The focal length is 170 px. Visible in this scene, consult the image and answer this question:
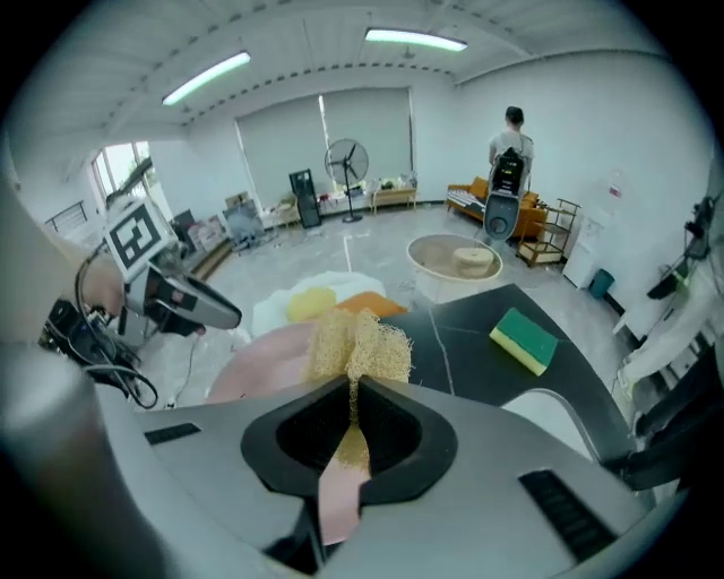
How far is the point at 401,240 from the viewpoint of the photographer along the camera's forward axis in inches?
84.42

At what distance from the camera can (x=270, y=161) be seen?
253.0 cm

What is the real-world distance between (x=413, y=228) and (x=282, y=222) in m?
2.459

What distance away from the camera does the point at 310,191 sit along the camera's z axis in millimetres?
2575

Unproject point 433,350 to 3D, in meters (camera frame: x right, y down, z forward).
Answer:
(0.100, 0.081, 0.219)

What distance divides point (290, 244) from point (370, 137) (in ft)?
8.097

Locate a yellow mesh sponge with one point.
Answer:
(360, 346)

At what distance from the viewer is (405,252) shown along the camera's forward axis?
74.27 inches

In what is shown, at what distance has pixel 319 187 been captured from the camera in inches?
118.33

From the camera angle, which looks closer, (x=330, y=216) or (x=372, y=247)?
(x=372, y=247)

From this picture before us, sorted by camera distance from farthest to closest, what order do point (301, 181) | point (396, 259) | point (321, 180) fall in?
point (321, 180) → point (301, 181) → point (396, 259)

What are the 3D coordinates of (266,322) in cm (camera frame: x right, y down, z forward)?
(-57.8, 19.5, 96.1)

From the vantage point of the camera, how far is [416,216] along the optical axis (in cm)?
281.1

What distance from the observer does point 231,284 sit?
6.264 feet

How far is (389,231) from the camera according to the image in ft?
7.904

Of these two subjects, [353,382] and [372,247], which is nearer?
[353,382]

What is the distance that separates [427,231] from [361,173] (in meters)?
1.495

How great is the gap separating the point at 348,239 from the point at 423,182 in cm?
224.5
